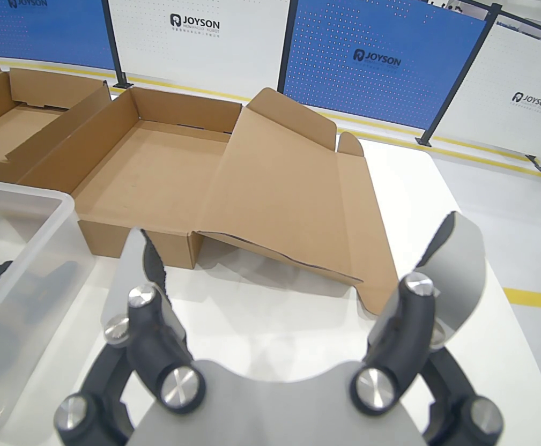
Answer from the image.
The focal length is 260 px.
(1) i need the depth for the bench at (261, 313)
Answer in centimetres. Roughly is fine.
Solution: 29 cm
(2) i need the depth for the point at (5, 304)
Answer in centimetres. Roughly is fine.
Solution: 18 cm
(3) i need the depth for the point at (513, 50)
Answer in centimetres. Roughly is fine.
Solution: 170 cm
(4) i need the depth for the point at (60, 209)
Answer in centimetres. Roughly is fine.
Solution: 23 cm
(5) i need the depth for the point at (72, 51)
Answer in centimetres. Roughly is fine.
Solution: 220 cm
